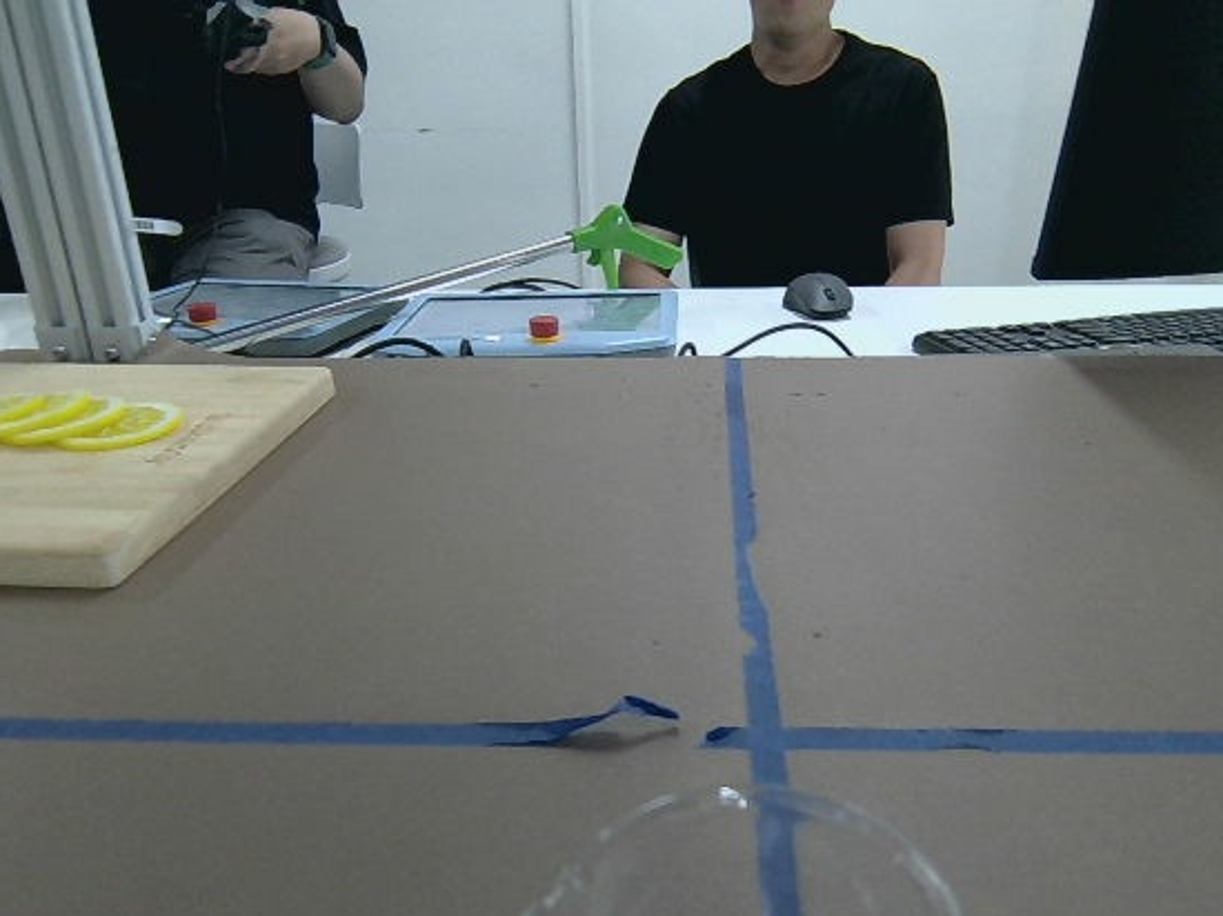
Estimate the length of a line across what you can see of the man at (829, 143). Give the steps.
Physical span ~ 46.0 cm
Endpoints: (643, 143), (946, 143)
Apparent span = 946 - 643 = 303 px
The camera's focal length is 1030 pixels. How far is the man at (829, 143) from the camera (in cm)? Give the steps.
Distance = focal length * physical span / apparent span = 1030 * 46.0 / 303 = 156.4 cm
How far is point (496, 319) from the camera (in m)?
1.057
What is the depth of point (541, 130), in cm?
239.0
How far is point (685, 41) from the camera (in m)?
2.304
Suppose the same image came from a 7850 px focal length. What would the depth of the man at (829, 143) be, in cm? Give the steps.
Distance = focal length * physical span / apparent span = 7850 * 46.0 / 303 = 1191.7 cm
